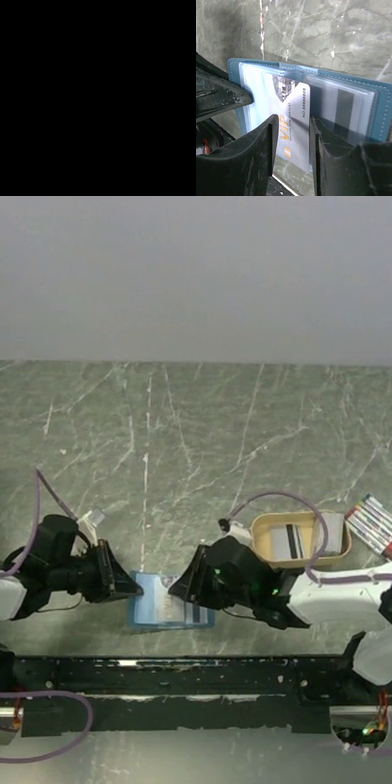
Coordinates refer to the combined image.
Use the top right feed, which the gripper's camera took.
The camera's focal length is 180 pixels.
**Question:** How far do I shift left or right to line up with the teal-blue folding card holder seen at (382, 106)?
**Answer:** It's 57 millimeters to the right.

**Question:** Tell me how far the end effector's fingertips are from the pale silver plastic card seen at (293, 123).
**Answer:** Around 11 millimeters to the pale silver plastic card seen at (293, 123).

